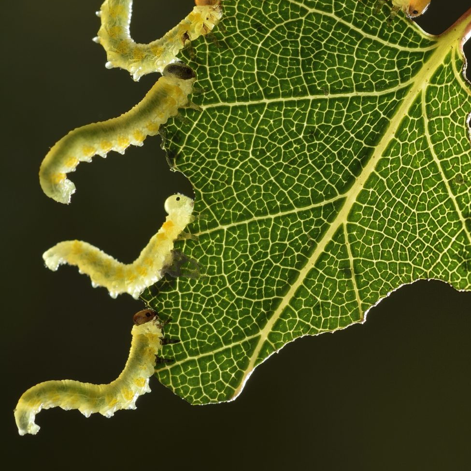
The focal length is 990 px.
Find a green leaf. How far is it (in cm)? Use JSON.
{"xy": [323, 181], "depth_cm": 7.4}
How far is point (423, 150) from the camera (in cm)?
7.3
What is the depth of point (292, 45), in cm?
7.3
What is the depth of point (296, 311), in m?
0.074
